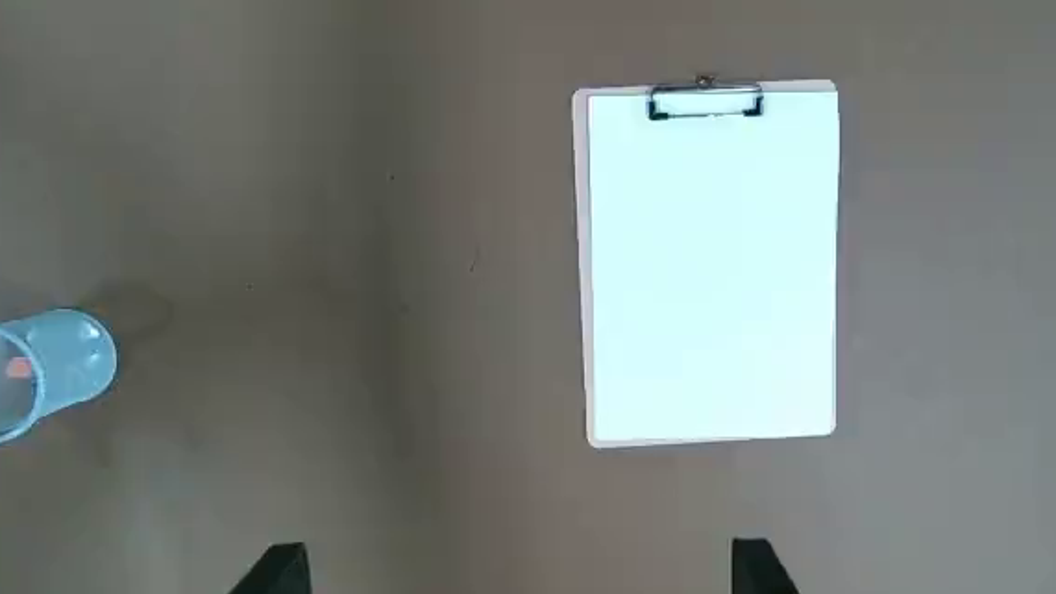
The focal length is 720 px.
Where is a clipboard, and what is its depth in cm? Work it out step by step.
Position in the image: (709, 263)
Edge pixels: (704, 84), (718, 440)
Span in the image = √((718 - 704)² + (440 - 84)²) = 356 px
Actual span ≈ 30.8 cm
Distance = focal length × actual span / span in the image = 720 × 30.8 / 356 = 62.3 cm
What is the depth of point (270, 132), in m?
0.59
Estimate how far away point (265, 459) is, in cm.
62.8
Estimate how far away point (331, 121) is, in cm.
59.4
